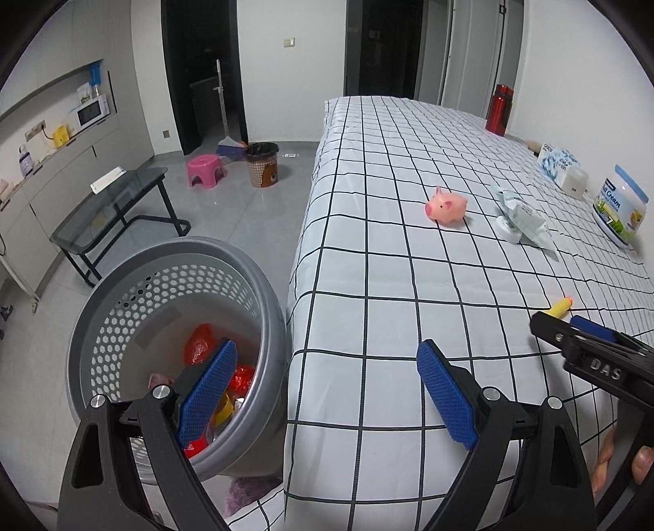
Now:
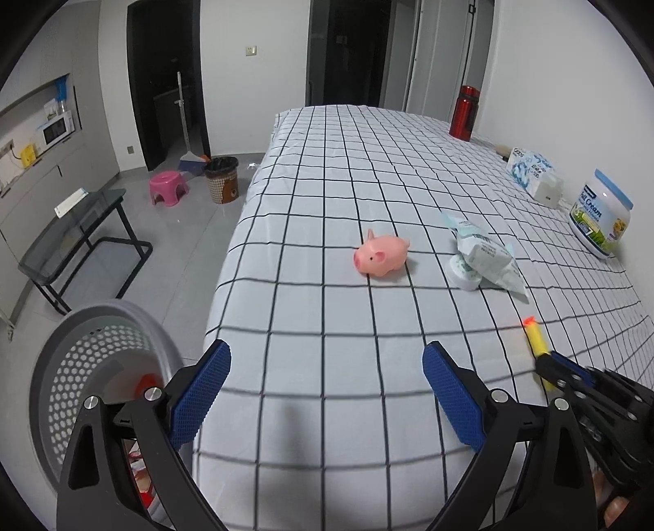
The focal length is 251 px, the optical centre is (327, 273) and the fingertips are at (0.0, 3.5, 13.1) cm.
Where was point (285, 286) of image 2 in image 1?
[373, 222]
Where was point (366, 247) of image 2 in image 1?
[436, 198]
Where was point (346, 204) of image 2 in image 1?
[410, 172]
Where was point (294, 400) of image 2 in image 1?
[394, 302]
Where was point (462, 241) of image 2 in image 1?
[506, 202]
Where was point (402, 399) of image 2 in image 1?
[476, 308]
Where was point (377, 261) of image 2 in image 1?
[445, 209]
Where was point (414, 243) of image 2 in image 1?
[467, 205]
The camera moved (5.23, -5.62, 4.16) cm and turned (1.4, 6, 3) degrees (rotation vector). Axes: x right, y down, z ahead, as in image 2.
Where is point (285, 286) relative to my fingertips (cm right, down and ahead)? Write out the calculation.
Match in image 1: (373, 222)
Lens distortion: small
Corrected for the turn = (373, 222) rotated by (-1.4, -6, -3) degrees = (344, 227)
Parallax in x = 344 - 285 = 59 px
Pixels from centre = 344 - 327 = 17 px
Depth = (focal length * move right - pixels from centre * move ahead) / parallax = (251 * 5.23 - 17 * 4.16) / 59 = (1312.73 - 70.72) / 59 = 1242.01 / 59 = 21.1 cm
Right of the camera = (x - centre x) * depth / focal length = (285 - 327) * 21.1 / 251 = -3.5 cm
Down from the camera = (y - centre y) * depth / focal length = (286 - 273) * 21.1 / 251 = 1.1 cm
From the fingertips = (right, down, depth) - fingertips = (-3.5, 1.1, 21.1) - (0.0, 3.5, 13.1) = (-3.5, -2.4, 8.0) cm
If I closed now, would that point be between the fingertips? no
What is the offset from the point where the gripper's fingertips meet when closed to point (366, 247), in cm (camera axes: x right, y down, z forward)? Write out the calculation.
Match in image 1: (436, 198)
Lens distortion: too large to triangulate
Depth by eye ~ 20.8 cm
Right of the camera = (x - centre x) * depth / focal length = (366 - 327) * 20.8 / 251 = 3.2 cm
Down from the camera = (y - centre y) * depth / focal length = (247 - 273) * 20.8 / 251 = -2.2 cm
From the fingertips = (right, down, depth) - fingertips = (3.2, -2.2, 20.8) - (0.0, 3.5, 13.1) = (3.2, -5.7, 7.7) cm
If I closed now, would that point be between the fingertips? no
